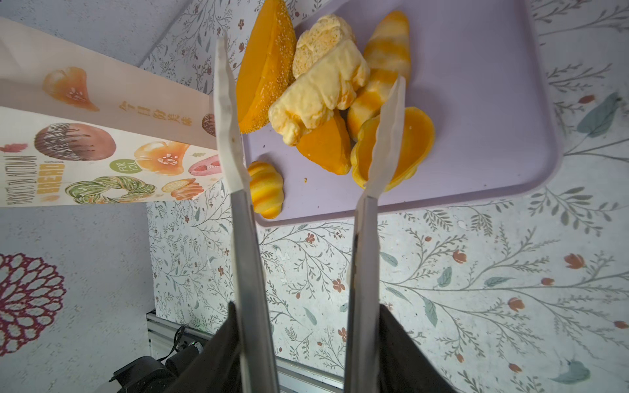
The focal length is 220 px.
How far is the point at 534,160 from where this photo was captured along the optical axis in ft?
0.641

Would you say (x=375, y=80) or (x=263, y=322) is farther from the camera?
(x=375, y=80)

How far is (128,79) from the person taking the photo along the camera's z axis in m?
0.295

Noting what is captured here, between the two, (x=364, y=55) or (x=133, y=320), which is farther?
(x=133, y=320)

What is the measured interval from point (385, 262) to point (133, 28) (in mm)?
827

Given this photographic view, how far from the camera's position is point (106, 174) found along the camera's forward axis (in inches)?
12.60

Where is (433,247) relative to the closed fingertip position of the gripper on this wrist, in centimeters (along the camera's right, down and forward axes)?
(13.5, 0.8, 14.8)

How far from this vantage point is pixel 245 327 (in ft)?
0.240

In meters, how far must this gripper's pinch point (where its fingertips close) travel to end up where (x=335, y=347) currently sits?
0.272

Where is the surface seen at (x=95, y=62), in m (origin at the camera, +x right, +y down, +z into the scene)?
(-0.264, -0.147, 0.267)

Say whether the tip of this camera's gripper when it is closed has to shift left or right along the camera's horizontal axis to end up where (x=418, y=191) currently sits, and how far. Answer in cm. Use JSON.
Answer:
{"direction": "right", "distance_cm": 12.0}

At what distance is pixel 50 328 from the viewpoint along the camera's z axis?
0.530m

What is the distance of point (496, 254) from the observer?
0.698 feet

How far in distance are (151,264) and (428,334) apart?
28.78 inches

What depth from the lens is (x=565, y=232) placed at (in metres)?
0.187

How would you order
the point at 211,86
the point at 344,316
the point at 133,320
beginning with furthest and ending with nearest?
1. the point at 133,320
2. the point at 211,86
3. the point at 344,316

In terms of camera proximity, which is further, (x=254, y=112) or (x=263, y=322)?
(x=254, y=112)

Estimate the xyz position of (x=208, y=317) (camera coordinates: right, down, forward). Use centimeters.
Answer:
(-23.3, 26.5, 49.3)

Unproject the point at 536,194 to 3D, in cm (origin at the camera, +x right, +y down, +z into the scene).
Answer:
(20.1, 0.2, 19.7)

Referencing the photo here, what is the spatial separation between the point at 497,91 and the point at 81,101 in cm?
43.9

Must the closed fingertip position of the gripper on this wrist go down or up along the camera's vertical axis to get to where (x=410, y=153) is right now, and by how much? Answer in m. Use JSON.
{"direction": "up", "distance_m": 0.084}

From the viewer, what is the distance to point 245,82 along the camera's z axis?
12.61 inches

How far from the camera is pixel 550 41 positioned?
0.189 m

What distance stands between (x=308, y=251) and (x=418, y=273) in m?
0.153

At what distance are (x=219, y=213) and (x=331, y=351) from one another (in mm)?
316

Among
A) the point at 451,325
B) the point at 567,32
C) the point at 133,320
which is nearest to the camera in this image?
the point at 567,32

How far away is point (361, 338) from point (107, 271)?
0.837 m
